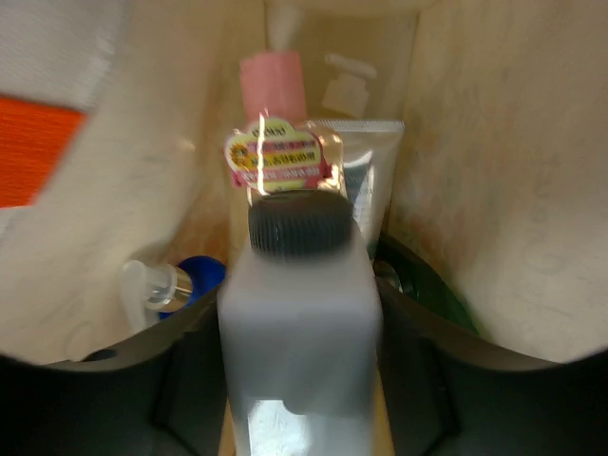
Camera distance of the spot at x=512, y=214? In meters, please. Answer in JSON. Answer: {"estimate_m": 0.159}
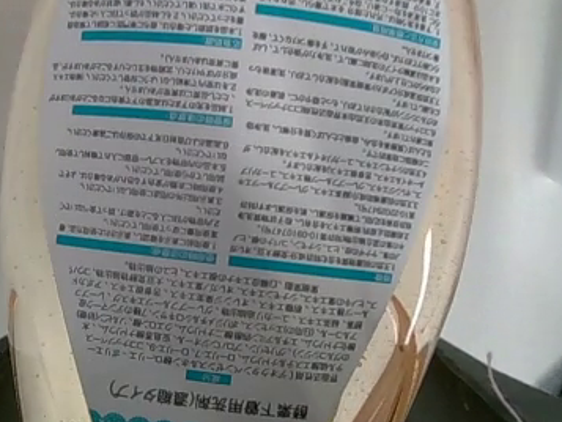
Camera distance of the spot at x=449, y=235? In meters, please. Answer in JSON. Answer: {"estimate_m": 0.104}
